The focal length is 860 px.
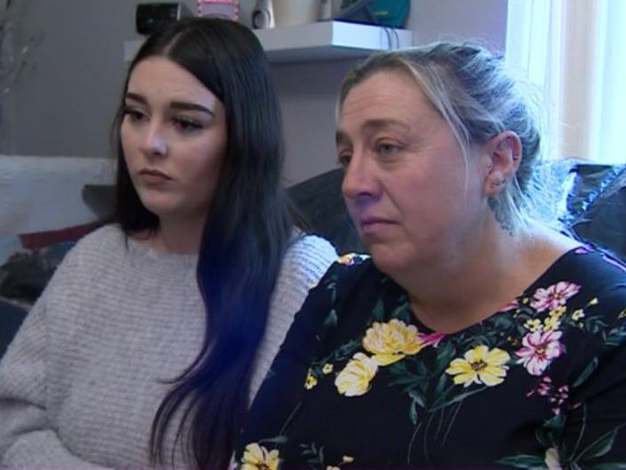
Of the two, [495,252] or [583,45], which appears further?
[583,45]

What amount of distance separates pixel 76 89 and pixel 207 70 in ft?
8.20

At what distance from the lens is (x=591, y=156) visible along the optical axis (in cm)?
177

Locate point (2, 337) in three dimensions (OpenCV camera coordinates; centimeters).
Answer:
(-65, 21, 179)

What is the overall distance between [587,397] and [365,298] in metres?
0.33

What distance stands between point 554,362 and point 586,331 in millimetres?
43

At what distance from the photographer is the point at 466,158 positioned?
0.91 meters

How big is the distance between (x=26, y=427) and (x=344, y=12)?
1.32m

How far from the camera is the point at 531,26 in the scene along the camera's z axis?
1.79m

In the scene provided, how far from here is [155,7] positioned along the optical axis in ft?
8.94

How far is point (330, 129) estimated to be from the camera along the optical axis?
242 cm

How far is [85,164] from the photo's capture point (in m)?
2.77

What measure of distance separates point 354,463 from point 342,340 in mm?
167

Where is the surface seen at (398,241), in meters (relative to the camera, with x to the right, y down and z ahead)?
(0.09, 0.01, 0.92)

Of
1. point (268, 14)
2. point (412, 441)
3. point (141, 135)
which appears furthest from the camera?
point (268, 14)

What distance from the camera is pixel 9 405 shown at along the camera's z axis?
1.26m

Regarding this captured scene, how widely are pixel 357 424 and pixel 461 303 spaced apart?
0.58 feet

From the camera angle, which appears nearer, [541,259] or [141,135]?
[541,259]

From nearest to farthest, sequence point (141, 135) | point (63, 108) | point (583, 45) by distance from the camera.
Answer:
point (141, 135), point (583, 45), point (63, 108)

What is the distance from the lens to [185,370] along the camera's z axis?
1.17 m

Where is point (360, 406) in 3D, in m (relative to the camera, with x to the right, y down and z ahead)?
(0.05, 0.19, 0.95)

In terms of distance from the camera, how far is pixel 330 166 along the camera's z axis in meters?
2.43

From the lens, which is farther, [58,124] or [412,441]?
[58,124]
